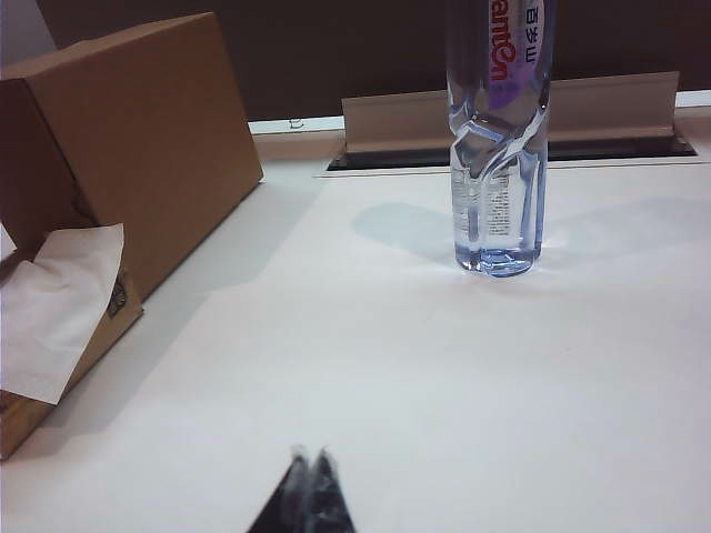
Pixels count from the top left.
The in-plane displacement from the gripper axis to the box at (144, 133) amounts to 16.3 cm to the left and 3.5 cm down.
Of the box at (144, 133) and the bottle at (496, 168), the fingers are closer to the bottle.
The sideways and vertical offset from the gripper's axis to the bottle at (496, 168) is 8.9 cm to the right and 3.4 cm down.
